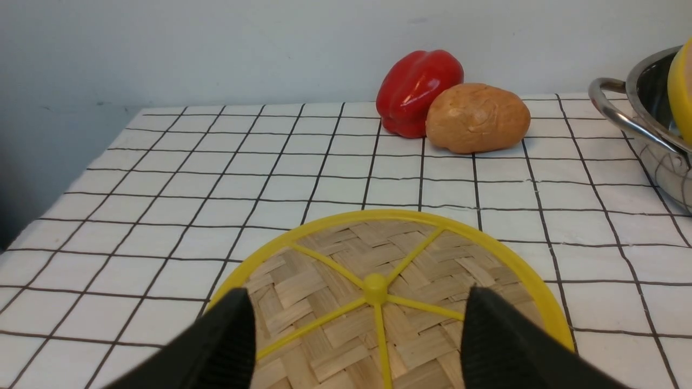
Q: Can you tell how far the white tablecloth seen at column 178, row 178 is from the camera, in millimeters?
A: about 467 mm
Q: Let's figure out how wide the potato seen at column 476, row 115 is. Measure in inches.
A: about 2.4 in
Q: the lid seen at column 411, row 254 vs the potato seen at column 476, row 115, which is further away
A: the potato
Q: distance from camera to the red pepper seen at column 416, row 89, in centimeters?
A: about 45.7 cm
